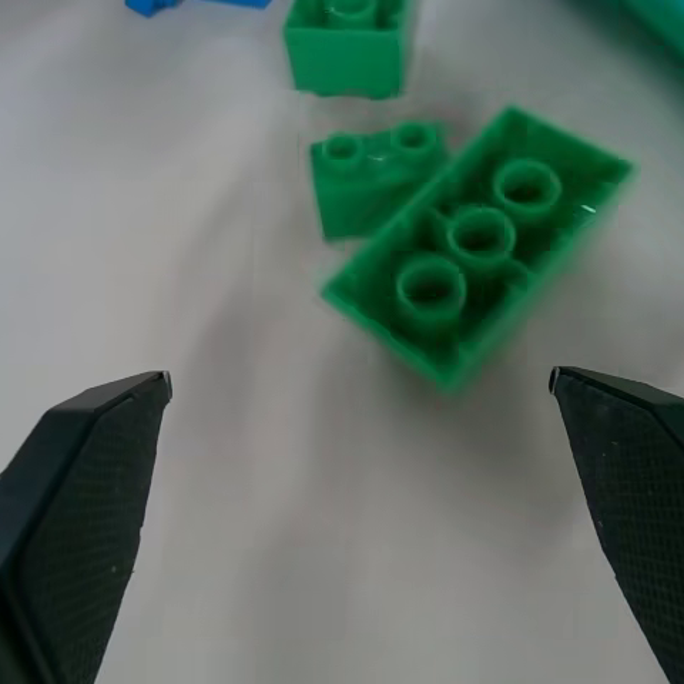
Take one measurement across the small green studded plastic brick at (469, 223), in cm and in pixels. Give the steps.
Actual size: about 3.2 cm
Edges: (425, 185), (542, 287)
Apparent size = sqrt((542 - 425)^2 + (287 - 185)^2) = 155 px
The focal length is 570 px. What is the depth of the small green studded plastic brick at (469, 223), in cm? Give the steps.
Depth = focal length * actual size / apparent size = 570 * 3.2 / 155 = 11.8 cm
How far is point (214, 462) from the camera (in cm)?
11.6
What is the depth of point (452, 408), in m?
0.114
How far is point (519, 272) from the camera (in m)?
0.106
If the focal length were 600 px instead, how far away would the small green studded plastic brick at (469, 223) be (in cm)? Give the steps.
Depth = focal length * actual size / apparent size = 600 * 3.2 / 155 = 12.4 cm
